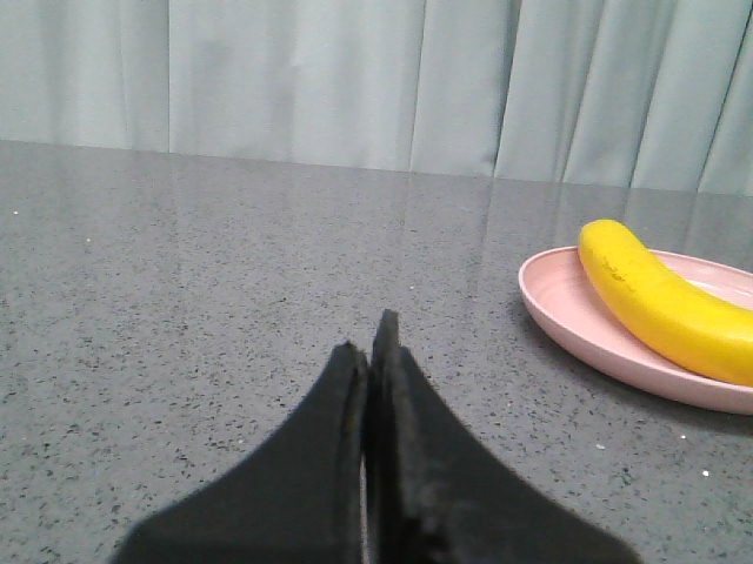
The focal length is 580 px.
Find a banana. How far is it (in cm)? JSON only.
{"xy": [701, 331], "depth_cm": 30.5}
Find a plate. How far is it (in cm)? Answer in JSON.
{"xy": [560, 299], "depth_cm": 39.5}
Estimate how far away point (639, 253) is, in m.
0.370
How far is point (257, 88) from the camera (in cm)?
72.8
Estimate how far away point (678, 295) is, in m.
0.325
